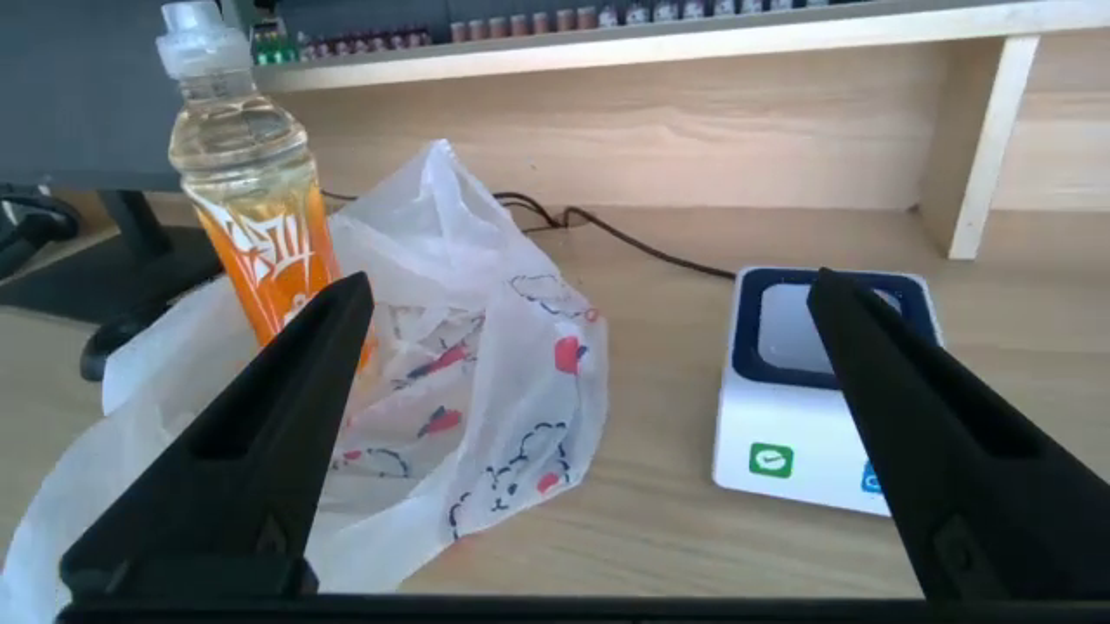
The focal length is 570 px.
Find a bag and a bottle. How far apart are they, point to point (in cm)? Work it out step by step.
Bag: pixel (469, 441), depth ≈ 25.2 cm
Bottle: pixel (240, 156), depth ≈ 27.1 cm
Offset in the image plane ≈ 17.4 cm
Depth offset = 27.1 − 25.2 = 1.9 cm
Distance = √(offset in the image plane² + depth offset²) = √(17.4² + 1.9²) = 17.5 cm
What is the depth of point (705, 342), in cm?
36.9
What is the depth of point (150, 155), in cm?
46.1
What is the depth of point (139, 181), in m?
0.479
